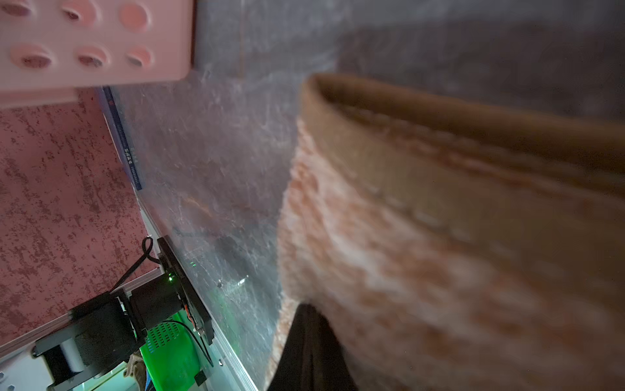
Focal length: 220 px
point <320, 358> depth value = 6 centimeters
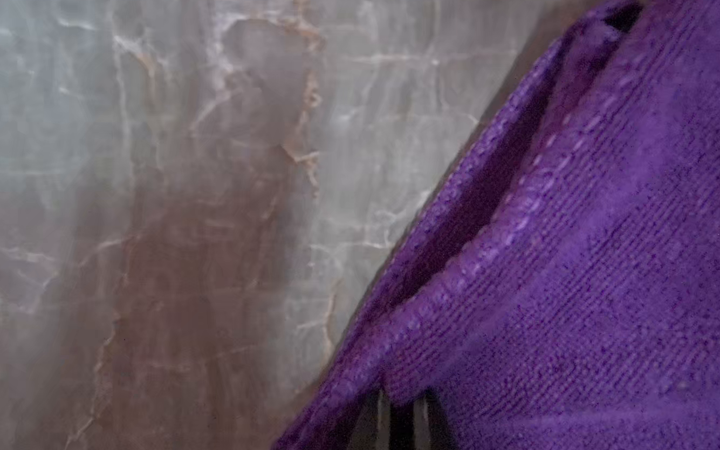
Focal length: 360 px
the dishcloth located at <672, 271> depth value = 8 centimeters
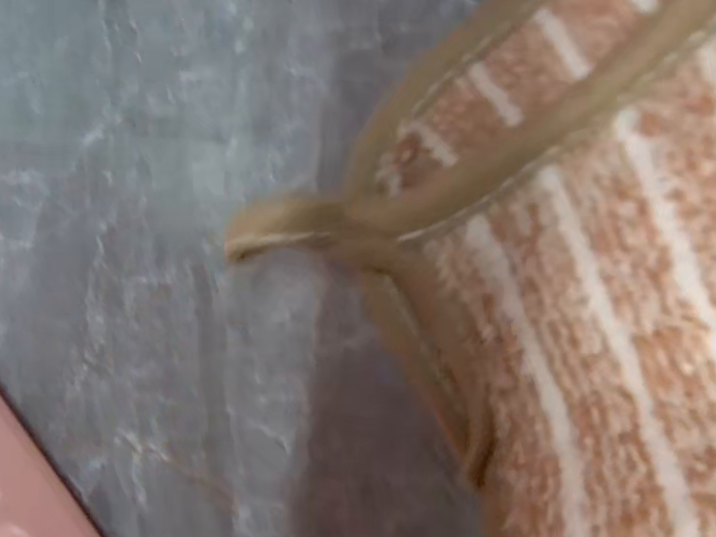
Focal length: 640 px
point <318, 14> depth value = 14 centimeters
